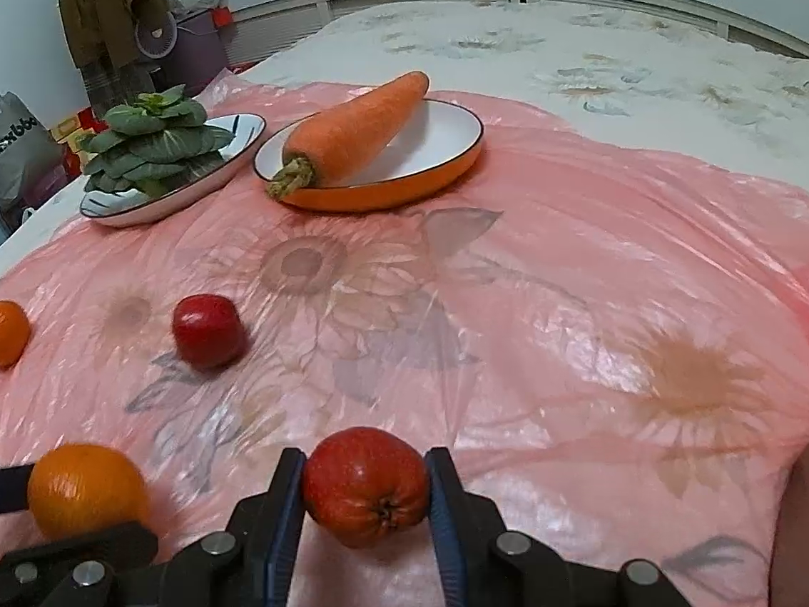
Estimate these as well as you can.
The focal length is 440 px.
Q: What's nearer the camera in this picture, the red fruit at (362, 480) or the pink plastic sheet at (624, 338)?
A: red fruit
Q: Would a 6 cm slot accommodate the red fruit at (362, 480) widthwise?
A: yes
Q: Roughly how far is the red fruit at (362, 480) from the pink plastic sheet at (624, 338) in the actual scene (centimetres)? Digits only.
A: 13.0
